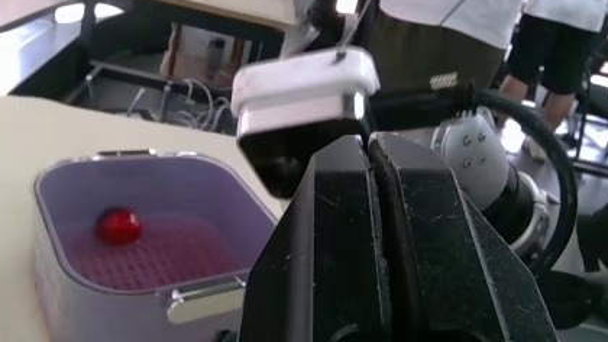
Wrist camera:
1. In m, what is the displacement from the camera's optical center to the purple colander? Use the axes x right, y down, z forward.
-0.101, 0.105, 0.415
